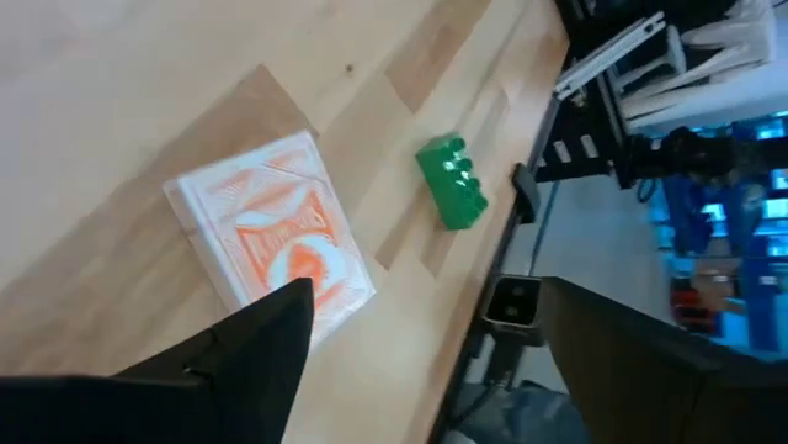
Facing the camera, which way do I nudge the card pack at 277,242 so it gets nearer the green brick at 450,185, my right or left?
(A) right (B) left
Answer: B
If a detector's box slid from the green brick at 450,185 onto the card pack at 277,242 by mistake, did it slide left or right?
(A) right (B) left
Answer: B
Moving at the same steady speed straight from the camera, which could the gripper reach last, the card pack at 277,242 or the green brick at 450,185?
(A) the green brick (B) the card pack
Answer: A
